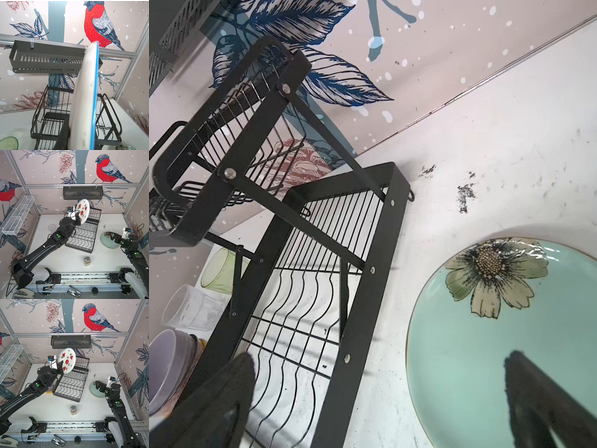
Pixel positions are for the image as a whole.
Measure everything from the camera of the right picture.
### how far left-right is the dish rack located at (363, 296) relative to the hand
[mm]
left by 17 mm

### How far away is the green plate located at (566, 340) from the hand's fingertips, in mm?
205 mm

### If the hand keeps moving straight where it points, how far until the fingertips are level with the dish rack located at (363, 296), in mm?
166 mm

